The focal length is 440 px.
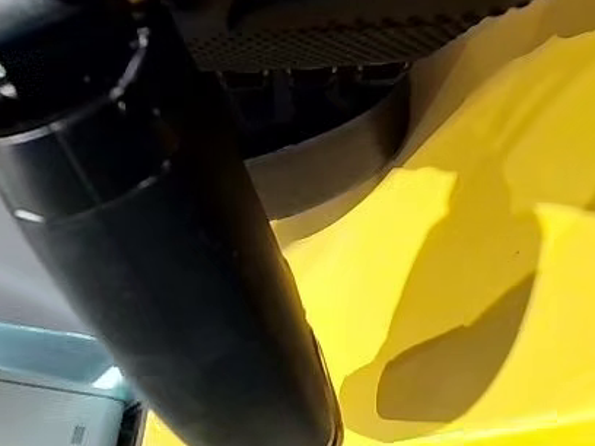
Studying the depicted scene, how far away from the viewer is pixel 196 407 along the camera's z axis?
0.077 metres

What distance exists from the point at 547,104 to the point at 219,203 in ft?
0.347

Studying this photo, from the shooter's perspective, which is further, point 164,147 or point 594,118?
point 594,118

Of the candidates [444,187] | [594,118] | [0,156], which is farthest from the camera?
[444,187]

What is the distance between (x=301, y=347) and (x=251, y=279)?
0.021 meters

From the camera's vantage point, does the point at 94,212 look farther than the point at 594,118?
No

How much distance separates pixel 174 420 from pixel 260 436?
0.017 metres

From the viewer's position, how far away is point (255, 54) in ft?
0.217

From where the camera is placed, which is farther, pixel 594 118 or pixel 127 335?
pixel 594 118

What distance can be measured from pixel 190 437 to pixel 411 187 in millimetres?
111

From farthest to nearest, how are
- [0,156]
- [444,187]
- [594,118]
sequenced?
[444,187], [594,118], [0,156]

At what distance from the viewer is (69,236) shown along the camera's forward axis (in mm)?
57

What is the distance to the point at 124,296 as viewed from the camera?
63mm

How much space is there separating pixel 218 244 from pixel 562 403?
86 mm

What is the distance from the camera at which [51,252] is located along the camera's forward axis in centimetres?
5.9

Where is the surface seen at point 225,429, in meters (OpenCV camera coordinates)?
(-0.014, 0.039, 0.081)

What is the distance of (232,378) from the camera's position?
75 millimetres

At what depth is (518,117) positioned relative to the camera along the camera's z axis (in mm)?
132

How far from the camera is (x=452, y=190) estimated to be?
143 millimetres

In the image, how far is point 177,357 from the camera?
7.0cm

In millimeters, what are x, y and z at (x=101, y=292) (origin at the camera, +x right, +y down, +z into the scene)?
(-28, 10, 62)

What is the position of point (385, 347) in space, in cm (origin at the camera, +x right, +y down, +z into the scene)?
(2.8, 4.0, 14.3)

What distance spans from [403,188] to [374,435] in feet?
0.273
